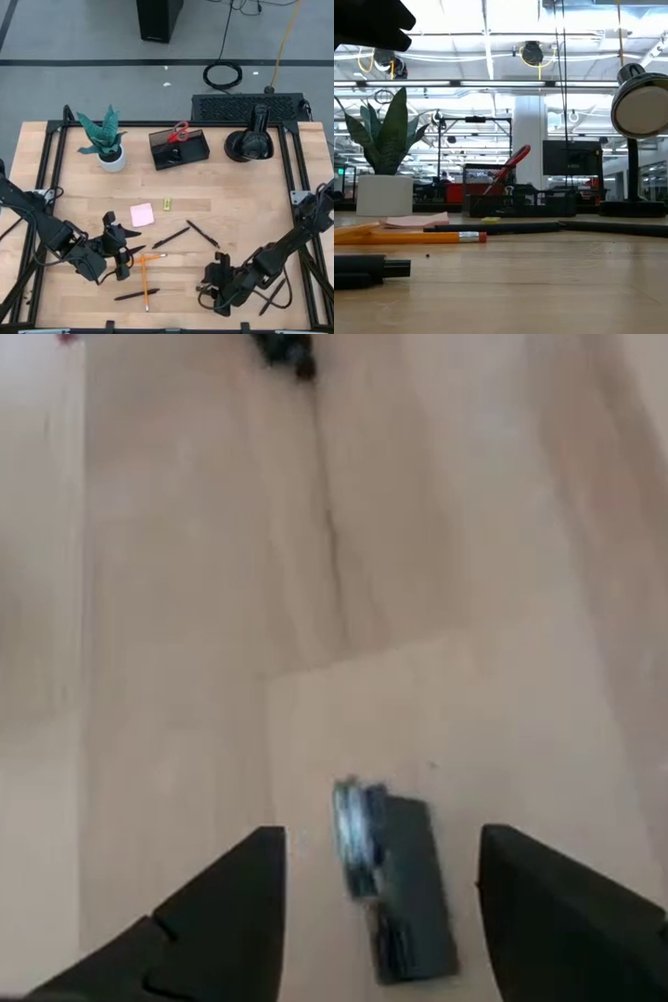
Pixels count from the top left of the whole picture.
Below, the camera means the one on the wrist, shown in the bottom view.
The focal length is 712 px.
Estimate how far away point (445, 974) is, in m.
0.126
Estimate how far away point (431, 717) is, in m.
0.144
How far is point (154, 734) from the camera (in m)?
0.163
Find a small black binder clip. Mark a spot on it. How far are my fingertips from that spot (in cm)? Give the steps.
Where the fingertips would meet: pixel (379, 854), depth ≈ 10.9 cm
Small black binder clip: pixel (392, 882), depth ≈ 12.6 cm
Ahead = object depth - fingertip depth = 12.6 - 10.9 = 1.7 cm
Right of the fingertips ≈ 0.4 cm
Down from the fingertips ≈ 0.8 cm
Straight-line distance = √(ahead² + right² + down²) = √(1.7² + 0.4² + 0.8²) = 1.9 cm
